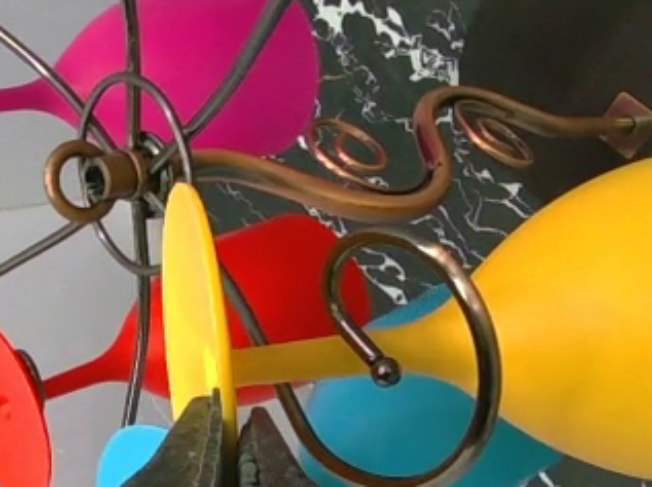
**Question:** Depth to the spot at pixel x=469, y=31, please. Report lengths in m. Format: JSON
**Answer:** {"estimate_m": 0.490}

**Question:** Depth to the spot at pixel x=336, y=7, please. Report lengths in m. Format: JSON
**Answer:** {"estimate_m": 0.581}

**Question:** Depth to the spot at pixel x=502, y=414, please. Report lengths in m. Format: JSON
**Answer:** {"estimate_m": 0.181}

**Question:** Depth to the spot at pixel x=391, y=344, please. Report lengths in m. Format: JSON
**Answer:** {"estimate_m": 0.177}

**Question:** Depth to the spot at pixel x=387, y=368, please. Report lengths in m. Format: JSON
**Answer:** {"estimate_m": 0.158}

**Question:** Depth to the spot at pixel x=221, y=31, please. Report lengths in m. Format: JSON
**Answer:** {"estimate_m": 0.329}

